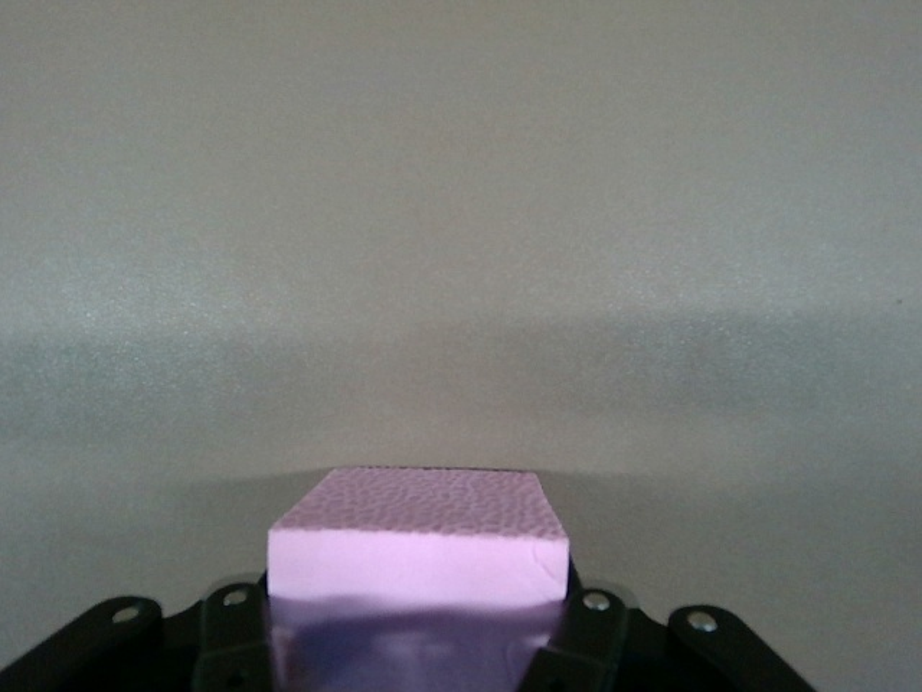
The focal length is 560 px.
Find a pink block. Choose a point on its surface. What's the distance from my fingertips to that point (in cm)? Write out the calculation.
Where the fingertips would meet: pixel (430, 563), depth: about 16.4 cm
Pink block: pixel (418, 541), depth: about 10.8 cm
Ahead = object depth - fingertip depth = 10.8 - 16.4 = -5.6 cm
Right of the fingertips: about 0.1 cm
Down from the fingertips: about -2.6 cm
Total distance = sqrt(ahead^2 + right^2 + down^2) = sqrt((-5.6)^2 + 0.1^2 + (-2.6)^2) = 6.2 cm
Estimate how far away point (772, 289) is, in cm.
17.1
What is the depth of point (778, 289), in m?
0.17
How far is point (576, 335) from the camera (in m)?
0.17
